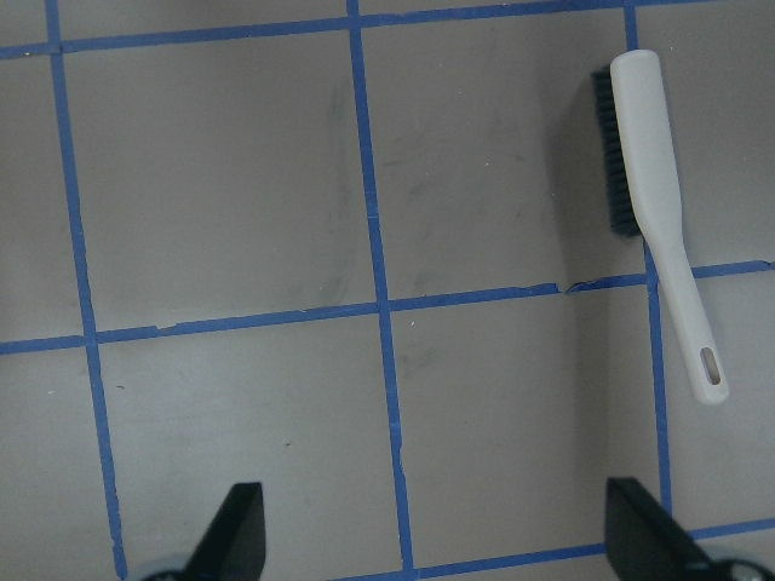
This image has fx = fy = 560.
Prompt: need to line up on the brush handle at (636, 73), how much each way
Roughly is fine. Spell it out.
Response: Right by eighteen centimetres, up by twenty centimetres.

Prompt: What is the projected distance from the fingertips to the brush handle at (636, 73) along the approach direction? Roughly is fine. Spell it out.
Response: Twenty-nine centimetres.

